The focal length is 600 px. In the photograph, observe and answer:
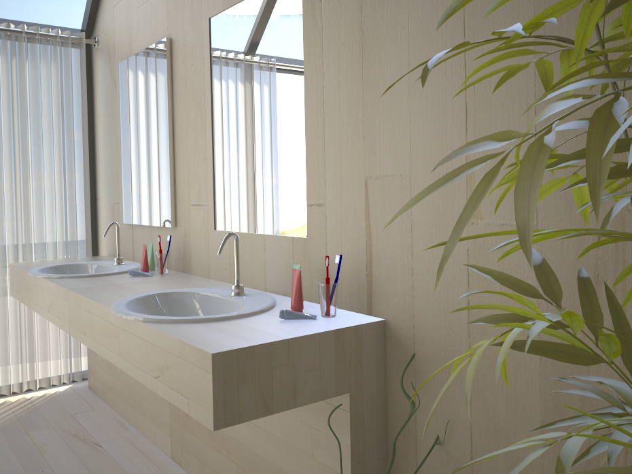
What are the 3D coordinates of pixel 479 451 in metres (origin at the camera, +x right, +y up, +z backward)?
(0.39, -0.51, -1.45)

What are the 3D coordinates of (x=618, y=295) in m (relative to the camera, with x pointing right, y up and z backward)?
(0.57, -0.11, -1.15)

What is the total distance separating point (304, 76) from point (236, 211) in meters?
0.65

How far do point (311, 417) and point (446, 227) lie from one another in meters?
0.70

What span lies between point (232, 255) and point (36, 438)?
1.42 meters

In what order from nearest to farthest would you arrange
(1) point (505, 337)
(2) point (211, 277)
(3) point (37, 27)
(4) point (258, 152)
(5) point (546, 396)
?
1. (1) point (505, 337)
2. (5) point (546, 396)
3. (4) point (258, 152)
4. (2) point (211, 277)
5. (3) point (37, 27)

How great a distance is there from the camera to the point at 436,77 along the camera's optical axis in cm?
147

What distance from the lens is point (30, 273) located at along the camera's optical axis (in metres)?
2.76

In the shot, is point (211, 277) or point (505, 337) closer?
point (505, 337)

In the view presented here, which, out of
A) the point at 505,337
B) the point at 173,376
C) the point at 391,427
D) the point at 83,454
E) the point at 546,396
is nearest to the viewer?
the point at 505,337

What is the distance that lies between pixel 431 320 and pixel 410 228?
9.5 inches

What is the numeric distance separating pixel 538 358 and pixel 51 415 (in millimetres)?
2701

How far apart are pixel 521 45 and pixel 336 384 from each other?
41.7 inches

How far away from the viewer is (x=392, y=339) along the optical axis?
5.45 ft

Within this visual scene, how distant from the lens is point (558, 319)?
565 mm

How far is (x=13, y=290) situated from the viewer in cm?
322

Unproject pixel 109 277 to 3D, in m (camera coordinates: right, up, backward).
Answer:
(-0.91, -0.18, -2.65)

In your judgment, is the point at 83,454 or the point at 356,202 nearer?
the point at 356,202

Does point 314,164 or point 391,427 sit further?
point 314,164

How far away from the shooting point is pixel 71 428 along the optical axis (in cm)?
299

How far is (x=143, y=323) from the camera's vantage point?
1697mm

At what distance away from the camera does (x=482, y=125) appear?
137 cm

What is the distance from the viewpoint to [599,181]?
0.37 m
